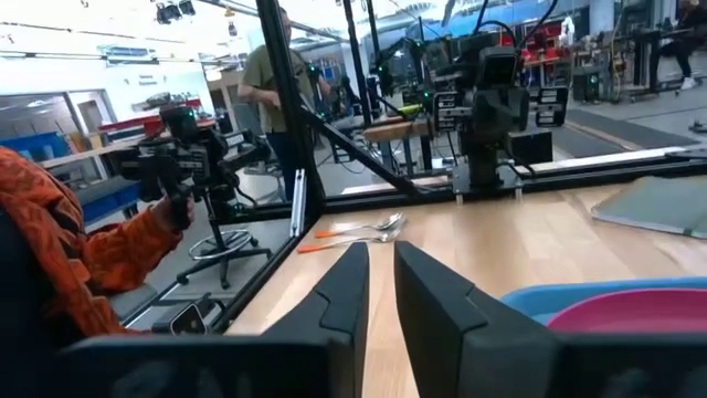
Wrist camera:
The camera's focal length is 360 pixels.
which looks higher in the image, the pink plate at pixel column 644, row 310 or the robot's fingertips The robot's fingertips are higher in the image.
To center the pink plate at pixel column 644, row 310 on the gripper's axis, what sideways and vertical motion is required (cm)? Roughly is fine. Shift 24 cm right and 14 cm down.
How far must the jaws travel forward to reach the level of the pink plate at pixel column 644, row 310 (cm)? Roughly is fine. Something like 15 cm.
